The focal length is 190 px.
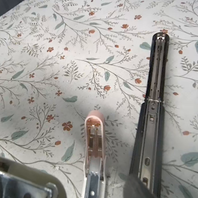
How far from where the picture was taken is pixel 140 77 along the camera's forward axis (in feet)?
1.163

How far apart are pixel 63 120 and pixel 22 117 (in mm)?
78

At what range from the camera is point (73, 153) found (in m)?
0.290

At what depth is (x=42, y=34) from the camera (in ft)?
1.546

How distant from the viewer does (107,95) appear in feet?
1.115

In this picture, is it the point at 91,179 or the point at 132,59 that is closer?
the point at 91,179

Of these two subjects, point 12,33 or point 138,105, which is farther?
point 12,33

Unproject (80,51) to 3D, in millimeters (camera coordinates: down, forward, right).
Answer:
(-99, 415, -42)

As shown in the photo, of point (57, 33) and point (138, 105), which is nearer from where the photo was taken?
point (138, 105)

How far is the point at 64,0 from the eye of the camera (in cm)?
55.7

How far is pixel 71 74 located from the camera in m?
0.378

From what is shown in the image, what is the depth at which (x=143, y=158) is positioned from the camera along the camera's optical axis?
9.77 inches

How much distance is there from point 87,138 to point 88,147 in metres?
0.013

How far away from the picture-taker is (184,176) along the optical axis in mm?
263

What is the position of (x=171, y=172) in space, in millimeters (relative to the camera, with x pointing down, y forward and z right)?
(82, 266, 83)

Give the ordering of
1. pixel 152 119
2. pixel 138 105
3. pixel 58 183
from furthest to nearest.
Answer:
1. pixel 138 105
2. pixel 152 119
3. pixel 58 183

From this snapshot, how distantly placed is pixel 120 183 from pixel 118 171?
13mm

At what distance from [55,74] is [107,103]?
126 millimetres

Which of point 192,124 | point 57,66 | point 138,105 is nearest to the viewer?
point 192,124

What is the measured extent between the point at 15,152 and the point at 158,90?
23.4 centimetres

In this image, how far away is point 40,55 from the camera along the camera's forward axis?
0.425 m

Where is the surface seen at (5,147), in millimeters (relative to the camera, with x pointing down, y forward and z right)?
(74, 304, -153)

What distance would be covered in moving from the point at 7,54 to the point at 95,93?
25.7 cm
